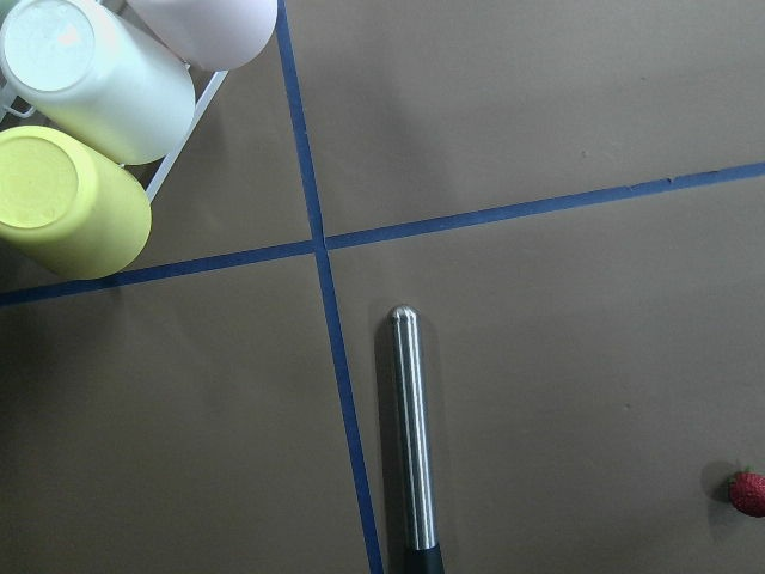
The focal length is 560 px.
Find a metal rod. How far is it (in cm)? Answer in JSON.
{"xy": [412, 415], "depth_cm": 39.9}
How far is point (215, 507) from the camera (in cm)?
41.5
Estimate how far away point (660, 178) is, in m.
0.41
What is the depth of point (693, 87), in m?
0.41
